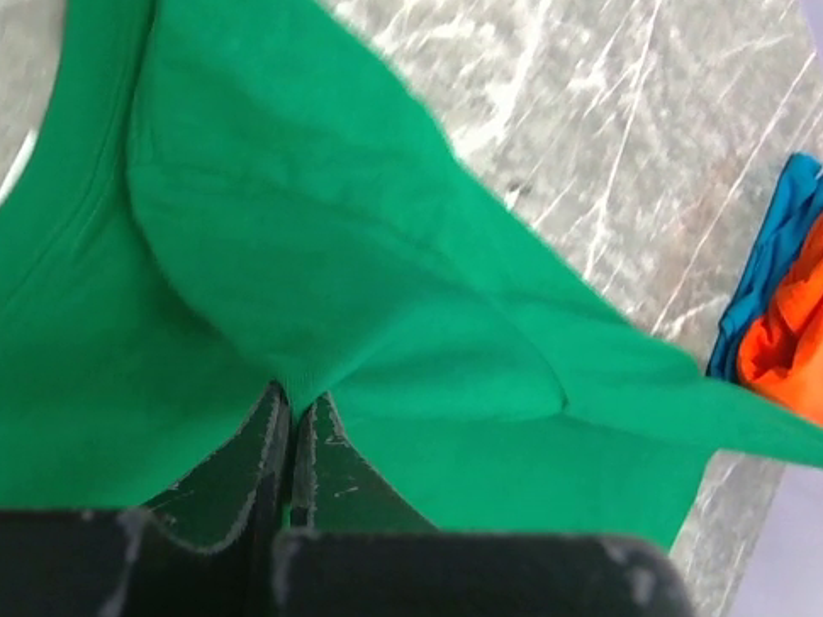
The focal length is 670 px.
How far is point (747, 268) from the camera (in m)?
0.55
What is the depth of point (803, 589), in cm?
70.1
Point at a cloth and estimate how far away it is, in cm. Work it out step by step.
Pixel: (803, 195)
Endpoints: (710, 357), (821, 173)
Span in pixels = √((821 - 710)² + (357 - 173)²) = 215 px
True span ≈ 18.7 cm
Distance from the camera = focal length × true span / span in pixels = 670 × 18.7 / 215 = 58.3 cm
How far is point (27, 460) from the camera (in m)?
0.22
